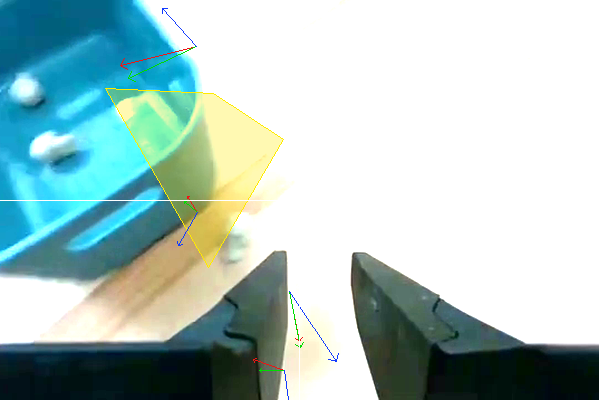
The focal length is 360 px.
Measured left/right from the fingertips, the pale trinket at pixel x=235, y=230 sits 3.3cm to the left.
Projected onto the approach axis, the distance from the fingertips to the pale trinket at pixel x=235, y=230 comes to 4.8cm.
